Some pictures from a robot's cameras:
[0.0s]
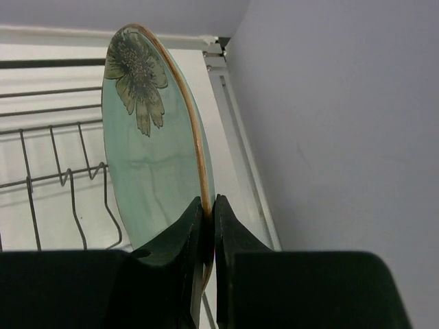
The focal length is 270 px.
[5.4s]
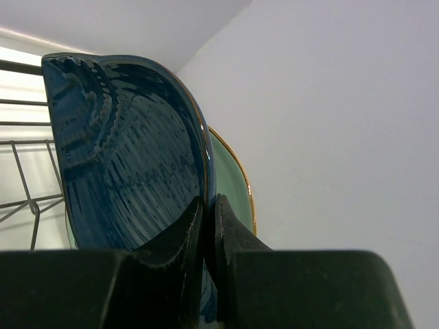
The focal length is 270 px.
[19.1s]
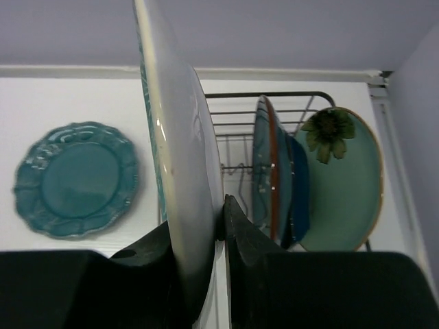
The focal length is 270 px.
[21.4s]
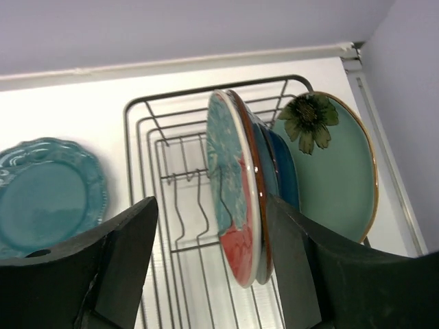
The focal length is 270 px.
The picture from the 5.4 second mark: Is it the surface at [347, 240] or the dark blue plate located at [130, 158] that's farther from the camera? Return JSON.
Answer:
{"result": "surface at [347, 240]"}
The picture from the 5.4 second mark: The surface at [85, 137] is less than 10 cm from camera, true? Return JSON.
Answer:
{"result": false}
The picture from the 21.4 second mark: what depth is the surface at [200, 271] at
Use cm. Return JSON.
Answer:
{"result_cm": 38.5}
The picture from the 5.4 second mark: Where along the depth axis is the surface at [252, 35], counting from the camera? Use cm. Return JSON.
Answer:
{"result_cm": 42.6}
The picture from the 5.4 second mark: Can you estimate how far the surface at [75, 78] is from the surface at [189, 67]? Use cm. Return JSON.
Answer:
{"result_cm": 35.6}
